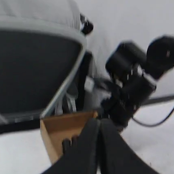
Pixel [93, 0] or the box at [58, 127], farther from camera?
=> pixel [93, 0]
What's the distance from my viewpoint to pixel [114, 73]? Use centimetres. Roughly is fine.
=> 42
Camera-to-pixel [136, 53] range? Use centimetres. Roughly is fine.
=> 40
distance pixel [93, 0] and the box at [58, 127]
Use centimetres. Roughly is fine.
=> 105
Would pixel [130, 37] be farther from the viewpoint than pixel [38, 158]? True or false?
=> true
